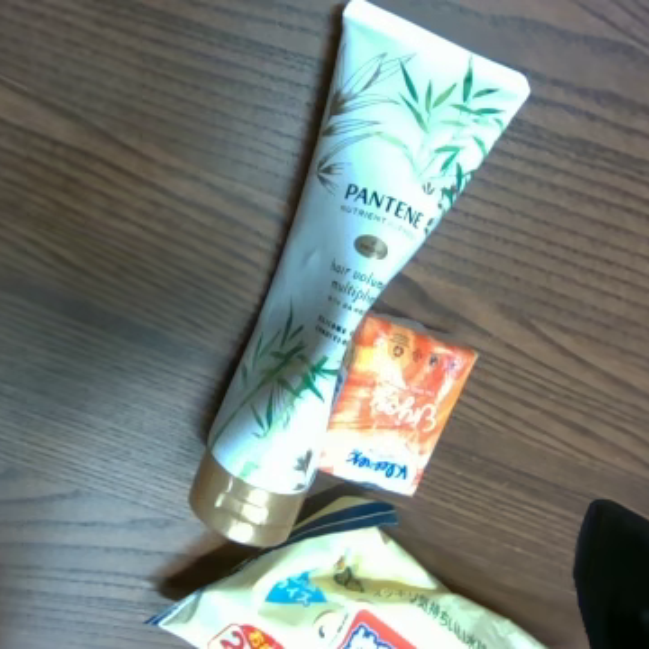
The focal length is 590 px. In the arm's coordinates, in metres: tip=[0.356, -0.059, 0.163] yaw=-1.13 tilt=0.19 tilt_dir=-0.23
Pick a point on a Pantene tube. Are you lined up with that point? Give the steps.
Pantene tube: at (424, 101)
Going straight down, the gripper lands at: (211, 286)
Error right in the image ≈ 0.077 m
Error up in the image ≈ 0.076 m
Image right, in the arm's axes = (cos(yaw), sin(yaw)) = (cos(-1.13), sin(-1.13)) = (0.427, -0.904)
Image up, in the arm's axes = (-sin(yaw), cos(yaw)) = (0.904, 0.427)
Move = error right * image right + error up * image up = 0.077 * (0.427, -0.904) + 0.076 * (0.904, 0.427) = (0.102, -0.037) m
Target = tip + move = (0.356, -0.059) + (0.102, -0.037) = (0.458, -0.096) m
Distance to move = sqrt(0.102^2 + (-0.037)^2) = 0.109 m
Lined up (within 0.02 m)? 0.109 >= 0.02, so no
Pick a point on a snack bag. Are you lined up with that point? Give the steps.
Snack bag: at (408, 370)
Going straight down, the gripper lands at: (211, 286)
Error right in the image ≈ 0.081 m
Error up in the image ≈ -0.030 m
Image right, in the arm's axes = (cos(yaw), sin(yaw)) = (cos(-1.13), sin(-1.13)) = (0.427, -0.904)
Image up, in the arm's axes = (-sin(yaw), cos(yaw)) = (0.904, 0.427)
Move = error right * image right + error up * image up = 0.081 * (0.427, -0.904) + (-0.030) * (0.904, 0.427) = (0.007, -0.086) m
Target = tip + move = (0.356, -0.059) + (0.007, -0.086) = (0.363, -0.145) m
Distance to move = sqrt(0.007^2 + (-0.086)^2) = 0.086 m
Lined up (within 0.02 m)? 0.086 >= 0.02, so no
